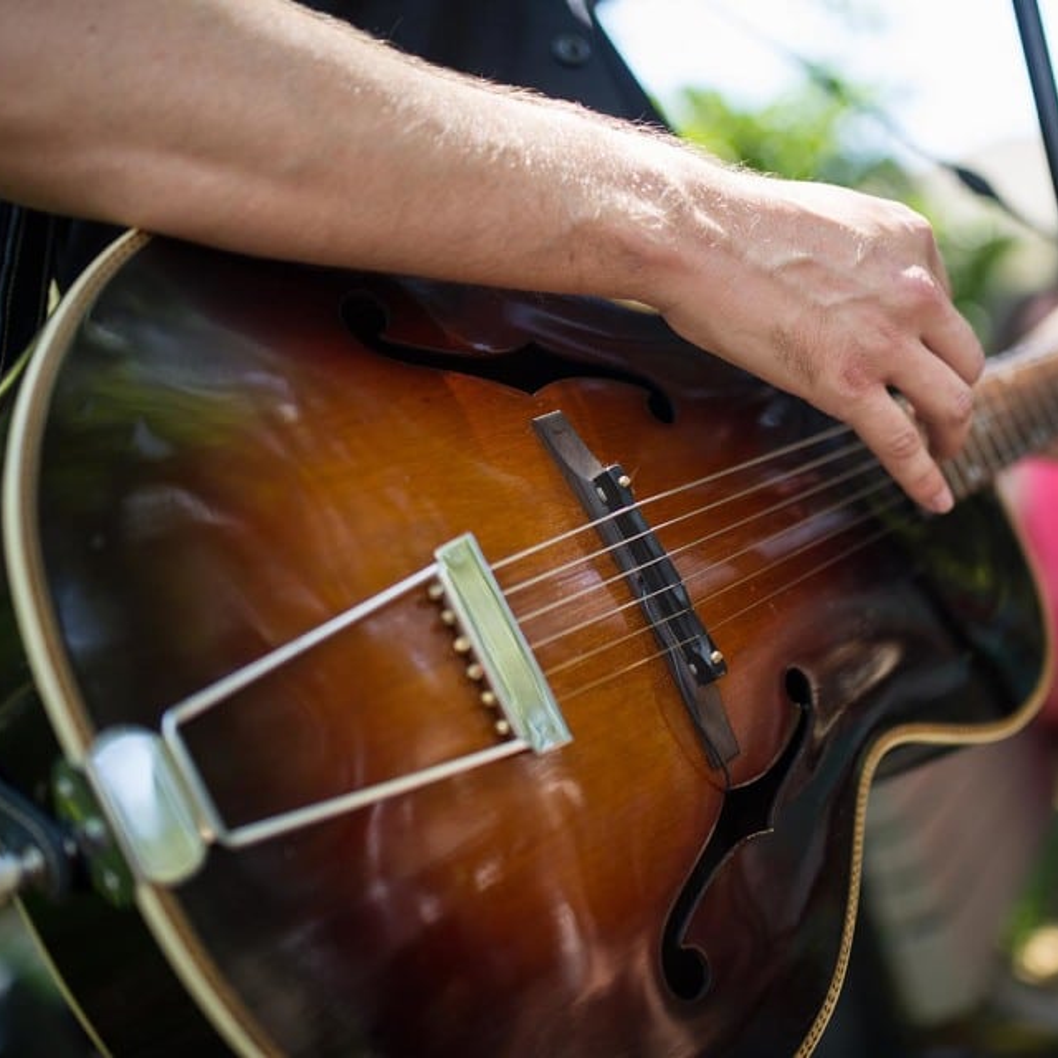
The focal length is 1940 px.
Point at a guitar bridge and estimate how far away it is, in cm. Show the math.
Pixel: (647, 581)
Opposite edges: (557, 412), (736, 752)
Size in pixels = √((736 − 557)² + (752 − 412)²) = 384 px
Real size ≈ 15.1 cm
Depth = focal length × real size ÷ size in pixels = 1940 × 15.1 ÷ 384 = 76.3 cm
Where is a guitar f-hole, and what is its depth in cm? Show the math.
Pixel: (723, 842)
Opposite edges: (667, 984), (805, 676)
Size in pixels = √((805 − 667)² + (984 − 676)²) = 338 px
Real size ≈ 13.1 cm
Depth = focal length × real size ÷ size in pixels = 1940 × 13.1 ÷ 338 = 75.2 cm
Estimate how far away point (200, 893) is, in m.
0.604
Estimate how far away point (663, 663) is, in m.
0.756
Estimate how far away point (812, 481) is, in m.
0.871
